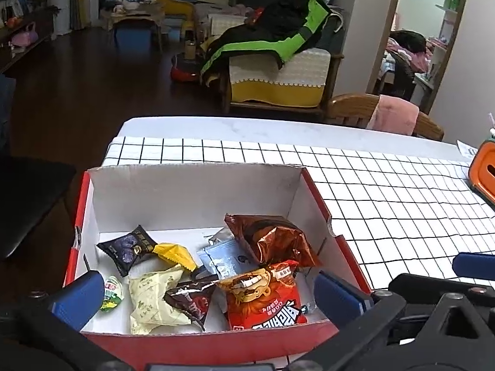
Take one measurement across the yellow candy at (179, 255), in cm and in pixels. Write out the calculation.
True size ≈ 4.9 cm
Edges: (155, 246), (196, 262)
Size in the image = √((196 − 155)² + (262 − 246)²) = 44 px
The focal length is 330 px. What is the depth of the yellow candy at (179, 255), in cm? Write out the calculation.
Depth = focal length × true size ÷ size in the image = 330 × 4.9 ÷ 44 = 36.8 cm
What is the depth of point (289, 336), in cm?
25.9
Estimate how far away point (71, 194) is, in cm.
149.2
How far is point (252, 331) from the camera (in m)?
0.235
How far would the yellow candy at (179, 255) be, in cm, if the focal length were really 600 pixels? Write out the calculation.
Depth = focal length × true size ÷ size in the image = 600 × 4.9 ÷ 44 = 66.8 cm
